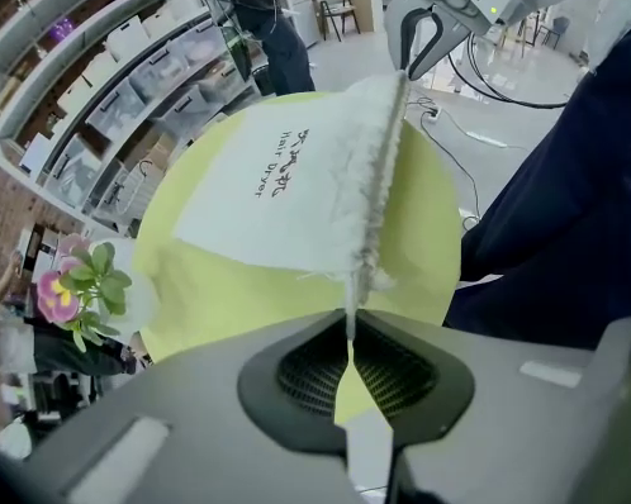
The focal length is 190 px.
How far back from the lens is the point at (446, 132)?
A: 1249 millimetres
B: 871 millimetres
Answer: B: 871 millimetres
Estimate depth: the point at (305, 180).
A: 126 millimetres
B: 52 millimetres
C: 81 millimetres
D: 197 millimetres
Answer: D: 197 millimetres
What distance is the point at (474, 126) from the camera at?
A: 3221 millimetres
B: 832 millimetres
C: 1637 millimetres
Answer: B: 832 millimetres
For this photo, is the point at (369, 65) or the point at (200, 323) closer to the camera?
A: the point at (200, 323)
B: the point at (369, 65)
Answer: A: the point at (200, 323)
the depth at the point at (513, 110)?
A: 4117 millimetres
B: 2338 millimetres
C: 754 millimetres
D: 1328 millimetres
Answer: C: 754 millimetres
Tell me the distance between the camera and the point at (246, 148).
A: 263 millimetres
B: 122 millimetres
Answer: A: 263 millimetres
